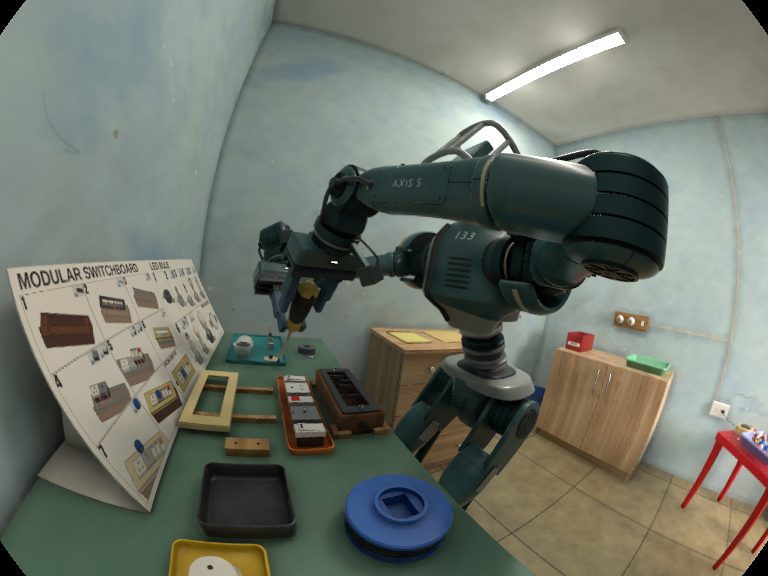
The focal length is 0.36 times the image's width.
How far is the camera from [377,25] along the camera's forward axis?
1142 mm

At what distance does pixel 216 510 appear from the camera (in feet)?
0.68

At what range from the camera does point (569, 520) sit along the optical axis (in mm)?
820

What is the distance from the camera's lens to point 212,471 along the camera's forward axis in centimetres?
25.9

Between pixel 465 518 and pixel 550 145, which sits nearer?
pixel 465 518

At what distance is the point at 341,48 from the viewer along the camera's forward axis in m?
1.27

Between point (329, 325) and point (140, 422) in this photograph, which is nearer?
point (140, 422)

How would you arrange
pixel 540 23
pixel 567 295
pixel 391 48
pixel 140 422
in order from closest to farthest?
pixel 140 422 → pixel 567 295 → pixel 540 23 → pixel 391 48

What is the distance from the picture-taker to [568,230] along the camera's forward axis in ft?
0.53

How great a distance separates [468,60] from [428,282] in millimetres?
1751

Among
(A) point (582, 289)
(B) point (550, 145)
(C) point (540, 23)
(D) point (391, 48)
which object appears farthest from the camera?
(B) point (550, 145)

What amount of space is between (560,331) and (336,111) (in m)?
2.42

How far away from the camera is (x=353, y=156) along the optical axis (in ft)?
4.61

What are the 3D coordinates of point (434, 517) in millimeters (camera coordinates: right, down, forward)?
(56, 253, 229)

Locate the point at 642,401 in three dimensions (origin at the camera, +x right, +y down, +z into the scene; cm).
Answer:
(154.7, 67.9, 104.1)

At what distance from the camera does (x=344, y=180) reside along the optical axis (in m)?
0.31

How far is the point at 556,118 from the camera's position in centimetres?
171.2

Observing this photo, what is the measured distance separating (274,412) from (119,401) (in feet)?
1.00

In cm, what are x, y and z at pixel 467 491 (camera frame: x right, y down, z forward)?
(19.6, 47.7, 50.7)

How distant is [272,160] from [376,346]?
112.6 cm

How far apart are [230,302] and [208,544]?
1.25 m

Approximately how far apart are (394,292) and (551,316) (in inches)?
63.18
